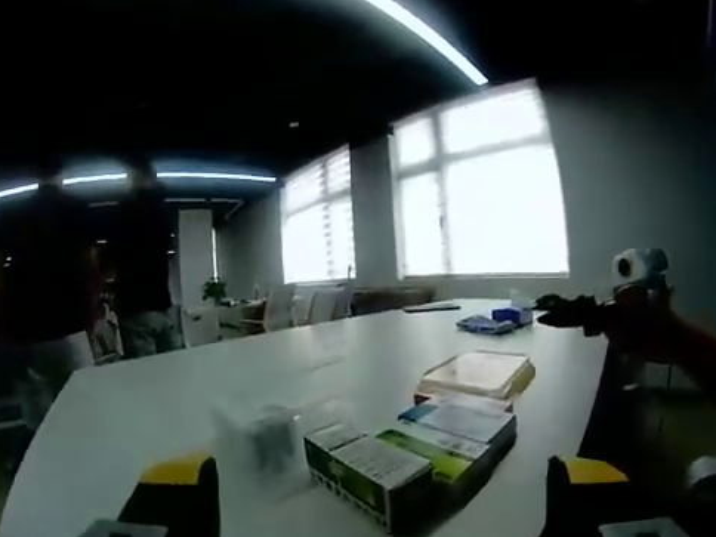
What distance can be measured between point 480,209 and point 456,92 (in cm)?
132.8

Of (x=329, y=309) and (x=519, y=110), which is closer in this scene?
(x=329, y=309)

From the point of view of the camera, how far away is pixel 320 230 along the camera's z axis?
4.475m

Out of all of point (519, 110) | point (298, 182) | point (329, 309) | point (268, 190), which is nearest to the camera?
point (329, 309)

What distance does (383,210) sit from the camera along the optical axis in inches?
138.07

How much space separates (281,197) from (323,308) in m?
3.950

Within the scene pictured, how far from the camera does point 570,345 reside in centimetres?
66.7

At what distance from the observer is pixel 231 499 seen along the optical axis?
0.230m

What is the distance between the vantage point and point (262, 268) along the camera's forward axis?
5866mm

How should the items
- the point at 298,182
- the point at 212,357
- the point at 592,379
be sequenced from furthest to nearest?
the point at 298,182 → the point at 212,357 → the point at 592,379

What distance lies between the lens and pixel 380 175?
3.542m

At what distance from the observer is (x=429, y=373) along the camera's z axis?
0.542 metres

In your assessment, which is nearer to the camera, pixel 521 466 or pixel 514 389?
pixel 521 466

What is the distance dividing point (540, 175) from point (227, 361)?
102.75 inches

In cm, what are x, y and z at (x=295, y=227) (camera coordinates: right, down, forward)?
(-101.7, -68.1, 497.6)

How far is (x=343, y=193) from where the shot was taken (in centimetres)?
408.5

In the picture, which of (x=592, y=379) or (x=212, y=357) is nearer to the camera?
(x=592, y=379)

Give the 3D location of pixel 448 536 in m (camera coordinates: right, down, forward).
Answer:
(0.067, 0.205, 0.168)

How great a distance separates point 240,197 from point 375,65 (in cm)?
426.1

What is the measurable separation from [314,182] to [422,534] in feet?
15.463

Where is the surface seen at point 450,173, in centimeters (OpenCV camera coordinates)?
(88.9, -96.3, 291.9)

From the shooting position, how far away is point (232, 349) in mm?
984

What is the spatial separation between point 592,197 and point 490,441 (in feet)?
8.122
